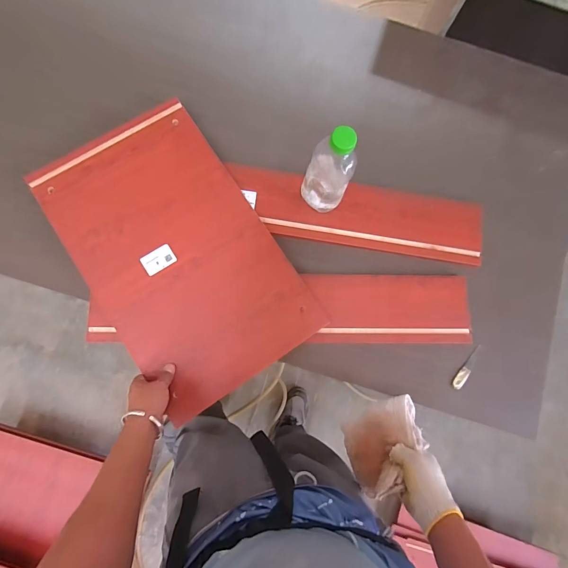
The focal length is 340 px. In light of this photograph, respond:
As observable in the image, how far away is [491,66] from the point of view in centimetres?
78.0

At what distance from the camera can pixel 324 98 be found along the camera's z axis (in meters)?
0.74

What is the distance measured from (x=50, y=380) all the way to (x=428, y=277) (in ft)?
4.29

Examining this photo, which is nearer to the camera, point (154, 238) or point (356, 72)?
point (154, 238)

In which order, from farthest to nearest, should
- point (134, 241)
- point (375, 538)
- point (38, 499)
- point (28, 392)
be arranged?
point (28, 392) → point (38, 499) → point (134, 241) → point (375, 538)

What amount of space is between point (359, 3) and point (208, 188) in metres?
1.36

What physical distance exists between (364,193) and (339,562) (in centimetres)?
60.3

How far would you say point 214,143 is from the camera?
70.2 cm

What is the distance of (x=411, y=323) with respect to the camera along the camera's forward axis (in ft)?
2.27

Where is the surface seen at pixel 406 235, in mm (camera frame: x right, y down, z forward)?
(264, -103, 726)

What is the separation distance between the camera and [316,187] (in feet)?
2.10

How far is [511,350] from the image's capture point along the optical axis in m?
0.71

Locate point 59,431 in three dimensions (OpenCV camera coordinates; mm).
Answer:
(-800, 525, 1202)

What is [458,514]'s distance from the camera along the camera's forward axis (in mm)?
471

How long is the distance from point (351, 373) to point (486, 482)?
1.02 m

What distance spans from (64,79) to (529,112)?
1.59 m

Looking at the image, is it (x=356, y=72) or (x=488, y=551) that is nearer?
(x=356, y=72)

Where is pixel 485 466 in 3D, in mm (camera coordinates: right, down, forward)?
(749, 681, 1256)

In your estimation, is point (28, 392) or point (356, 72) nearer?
point (356, 72)

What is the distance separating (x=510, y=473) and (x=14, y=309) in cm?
194.4

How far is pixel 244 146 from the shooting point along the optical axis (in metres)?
0.70

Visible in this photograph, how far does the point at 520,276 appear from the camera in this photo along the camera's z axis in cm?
72.0

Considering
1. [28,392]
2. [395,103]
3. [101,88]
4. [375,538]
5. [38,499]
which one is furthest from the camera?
[101,88]
